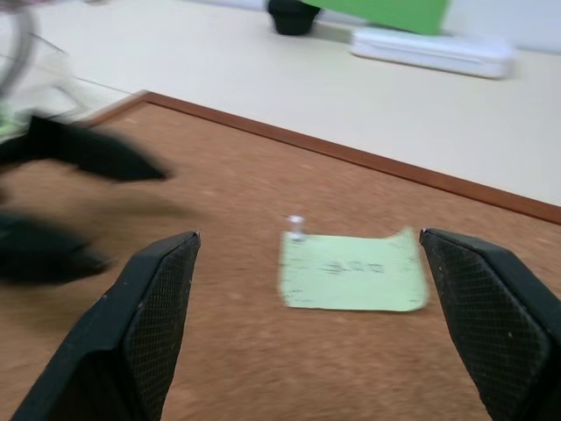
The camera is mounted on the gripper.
Checking: how far is the surface at (x=302, y=235) from my camera right now (inches)? 7.9
The pin at (x=296, y=226): more than 11 inches from the lens or not? (Y/N) N
Give me the direct distance from the pin at (x=296, y=226) to the surface at (x=341, y=54). Give it in inches. 14.0
distance camera the surface at (x=341, y=54)
Give it in inches. 18.2
How much distance separates the camera from the surface at (x=436, y=197) (inches)? 8.9
Check: the surface at (x=506, y=253) nearer than 6 inches to camera? (Y/N) Y
Work out which of the surface at (x=57, y=102) and the surface at (x=485, y=311) is closer to the camera. surface at (x=485, y=311)
